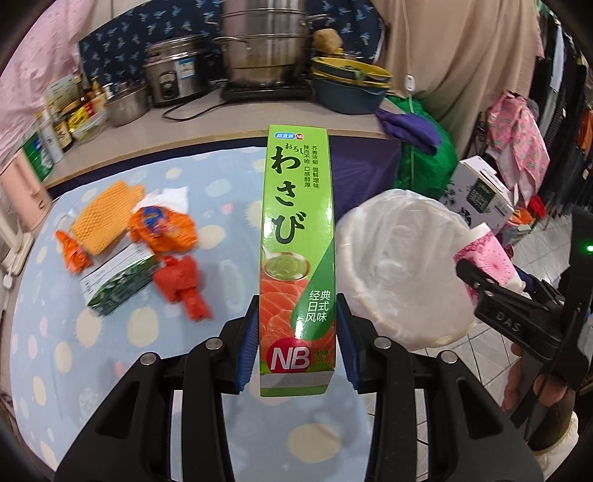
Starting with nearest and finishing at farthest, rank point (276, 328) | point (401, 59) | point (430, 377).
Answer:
point (430, 377) < point (276, 328) < point (401, 59)

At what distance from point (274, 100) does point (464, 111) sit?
2.973ft

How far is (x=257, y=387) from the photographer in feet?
0.664

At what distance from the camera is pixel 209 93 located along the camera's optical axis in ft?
2.239

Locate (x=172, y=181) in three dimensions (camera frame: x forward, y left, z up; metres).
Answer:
(0.386, 0.243, 0.116)

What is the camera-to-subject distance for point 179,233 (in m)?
0.270

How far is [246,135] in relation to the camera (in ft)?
1.540

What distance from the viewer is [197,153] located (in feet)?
1.542

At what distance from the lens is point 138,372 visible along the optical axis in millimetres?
54

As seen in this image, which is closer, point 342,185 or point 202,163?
point 202,163

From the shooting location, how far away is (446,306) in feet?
1.127

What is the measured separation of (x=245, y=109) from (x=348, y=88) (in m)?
0.286

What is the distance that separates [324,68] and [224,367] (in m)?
0.654

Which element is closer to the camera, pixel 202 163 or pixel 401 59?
pixel 202 163

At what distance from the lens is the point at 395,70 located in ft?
2.309

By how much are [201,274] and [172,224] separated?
75 millimetres

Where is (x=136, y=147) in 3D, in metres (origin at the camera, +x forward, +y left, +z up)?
(0.443, 0.412, 0.239)

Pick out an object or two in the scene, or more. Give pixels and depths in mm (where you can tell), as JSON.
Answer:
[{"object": "red bag", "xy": [184, 287], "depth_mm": 237}, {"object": "cup", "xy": [489, 261], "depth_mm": 154}, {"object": "long green wasabi box", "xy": [298, 237], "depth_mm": 116}, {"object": "yellow foam net", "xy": [102, 213]}, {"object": "green carton", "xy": [119, 284], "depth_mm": 218}, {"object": "blue spotted tablecloth", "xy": [143, 327], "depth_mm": 223}]
